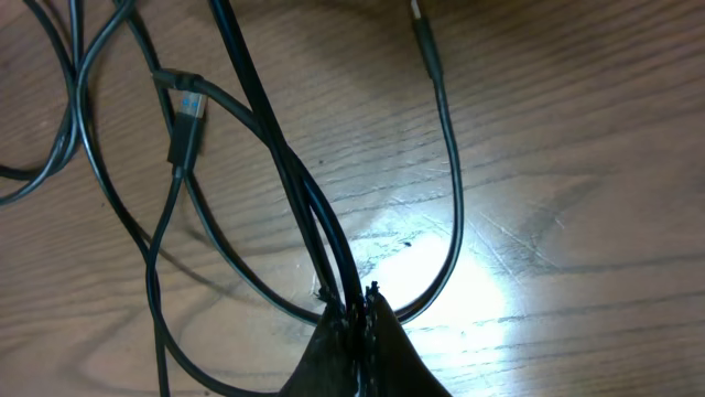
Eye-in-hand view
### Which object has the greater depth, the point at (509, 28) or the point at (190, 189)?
point at (190, 189)

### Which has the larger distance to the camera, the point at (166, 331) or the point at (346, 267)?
point at (166, 331)

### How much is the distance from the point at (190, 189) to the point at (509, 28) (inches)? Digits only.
7.0

